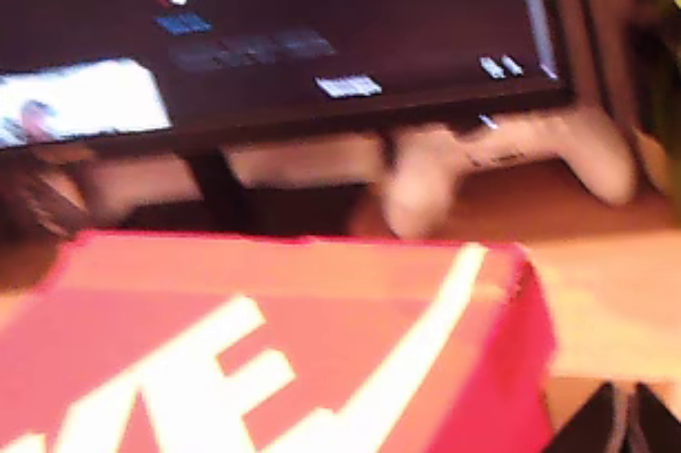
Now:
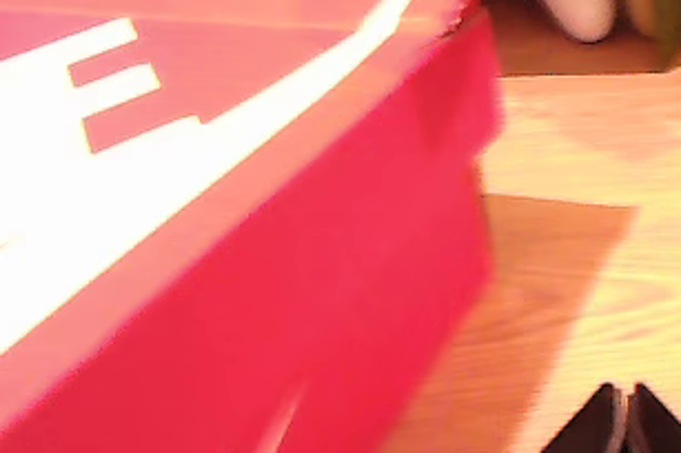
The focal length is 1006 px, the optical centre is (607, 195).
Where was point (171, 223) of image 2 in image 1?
out of view
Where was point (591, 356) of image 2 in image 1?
out of view
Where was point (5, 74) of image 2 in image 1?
[166, 368]
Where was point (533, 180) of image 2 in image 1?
[581, 359]
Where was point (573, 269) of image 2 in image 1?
hidden
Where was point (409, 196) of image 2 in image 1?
[494, 438]
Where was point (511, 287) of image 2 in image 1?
out of view
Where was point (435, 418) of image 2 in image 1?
out of view
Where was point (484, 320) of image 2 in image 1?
out of view
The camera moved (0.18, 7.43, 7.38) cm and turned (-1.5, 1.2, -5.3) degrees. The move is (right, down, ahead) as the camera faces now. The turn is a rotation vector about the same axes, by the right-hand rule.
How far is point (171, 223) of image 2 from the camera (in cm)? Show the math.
Match in image 1: out of view, so can't triangulate
Depth ≈ 22.3 cm
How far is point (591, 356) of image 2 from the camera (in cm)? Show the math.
Match in image 1: out of view, so can't triangulate
Depth ≈ 33.9 cm
